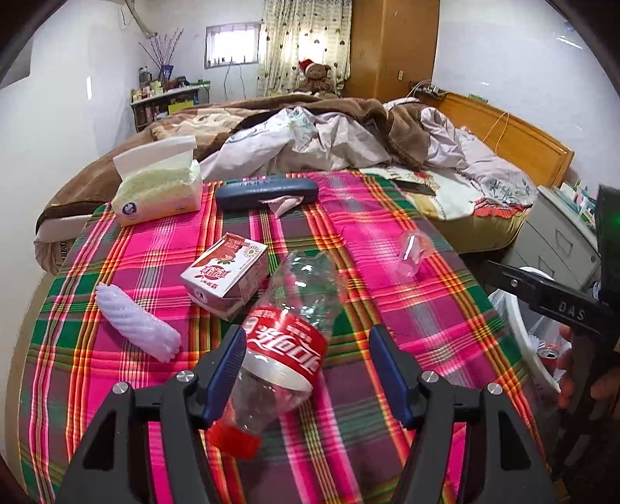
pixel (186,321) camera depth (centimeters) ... 19.1
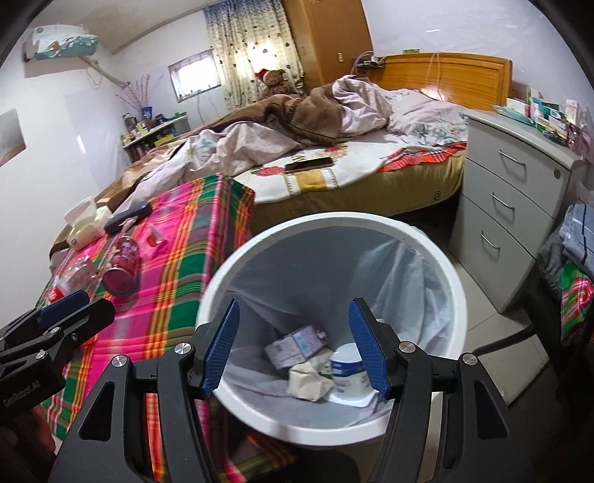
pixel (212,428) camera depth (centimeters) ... 13.2
